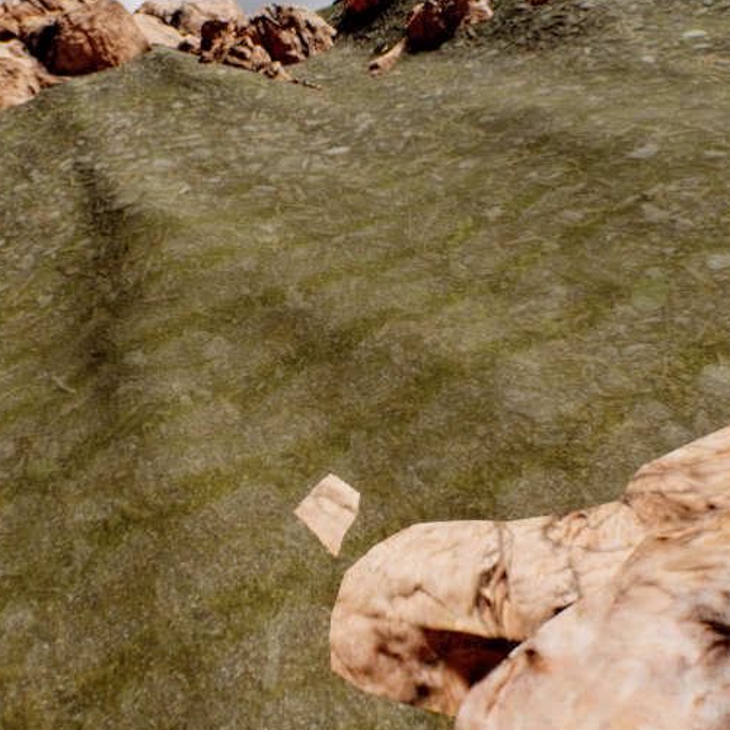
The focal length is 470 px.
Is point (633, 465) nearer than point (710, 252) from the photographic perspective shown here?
Yes

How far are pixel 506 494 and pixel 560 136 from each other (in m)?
18.5

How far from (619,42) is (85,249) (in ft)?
105

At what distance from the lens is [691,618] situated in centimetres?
672

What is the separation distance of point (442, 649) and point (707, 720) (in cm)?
442

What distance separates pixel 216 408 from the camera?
13668 millimetres

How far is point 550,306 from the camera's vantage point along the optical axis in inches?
592

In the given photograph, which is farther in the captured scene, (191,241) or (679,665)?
(191,241)

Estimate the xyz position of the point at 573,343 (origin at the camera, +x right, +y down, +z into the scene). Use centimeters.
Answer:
(587, -62, 1375)

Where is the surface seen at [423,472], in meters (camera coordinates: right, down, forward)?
(1.40, 2.66, 11.68)

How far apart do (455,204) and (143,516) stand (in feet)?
55.7

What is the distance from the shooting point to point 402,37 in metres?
39.8

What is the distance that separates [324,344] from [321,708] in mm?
9563

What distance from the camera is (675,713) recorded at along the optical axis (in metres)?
5.50

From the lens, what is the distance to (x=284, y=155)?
2639 centimetres

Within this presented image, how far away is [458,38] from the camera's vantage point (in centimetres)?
3568

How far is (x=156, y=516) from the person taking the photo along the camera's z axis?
11137 mm

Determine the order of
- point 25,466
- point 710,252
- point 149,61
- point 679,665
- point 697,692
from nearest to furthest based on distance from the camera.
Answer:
1. point 697,692
2. point 679,665
3. point 25,466
4. point 710,252
5. point 149,61

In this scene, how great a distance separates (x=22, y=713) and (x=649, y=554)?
40.7ft

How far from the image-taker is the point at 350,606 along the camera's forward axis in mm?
9589

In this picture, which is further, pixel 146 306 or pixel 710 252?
pixel 146 306

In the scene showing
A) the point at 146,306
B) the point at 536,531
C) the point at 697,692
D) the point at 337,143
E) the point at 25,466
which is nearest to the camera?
the point at 697,692

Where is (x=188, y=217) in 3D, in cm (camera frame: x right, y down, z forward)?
(-800, -665, 2048)
